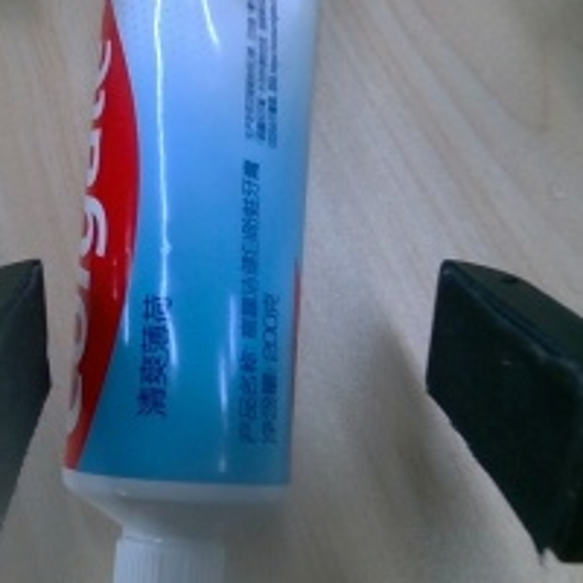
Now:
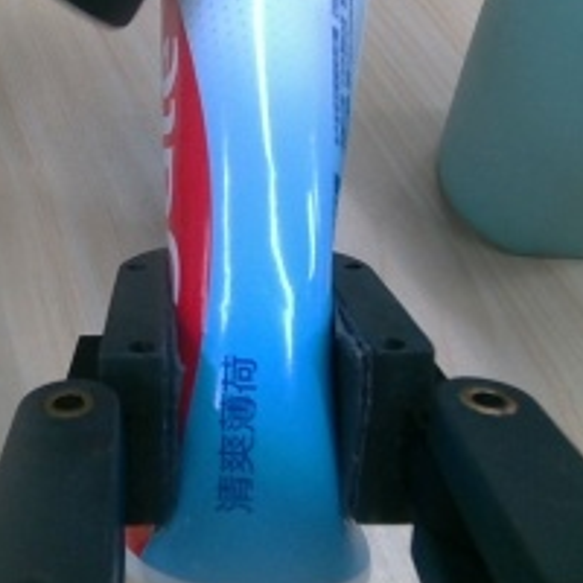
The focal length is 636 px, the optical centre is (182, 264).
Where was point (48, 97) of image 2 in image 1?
out of view
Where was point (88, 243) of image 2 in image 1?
hidden
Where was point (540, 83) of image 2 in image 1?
out of view
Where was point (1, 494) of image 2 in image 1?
on the gripper
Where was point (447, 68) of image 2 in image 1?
out of view
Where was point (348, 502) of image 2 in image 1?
on the gripper
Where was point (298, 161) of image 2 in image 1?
moved
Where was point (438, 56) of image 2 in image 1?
out of view
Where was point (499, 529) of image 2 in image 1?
on the gripper
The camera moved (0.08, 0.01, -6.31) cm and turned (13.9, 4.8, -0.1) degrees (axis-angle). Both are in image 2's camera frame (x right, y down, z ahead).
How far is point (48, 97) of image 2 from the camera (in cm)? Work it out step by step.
In image 1: out of view, so can't triangulate
Depth: about 25.4 cm
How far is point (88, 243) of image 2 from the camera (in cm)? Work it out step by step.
In image 1: hidden, so can't triangulate
Depth: about 22.0 cm
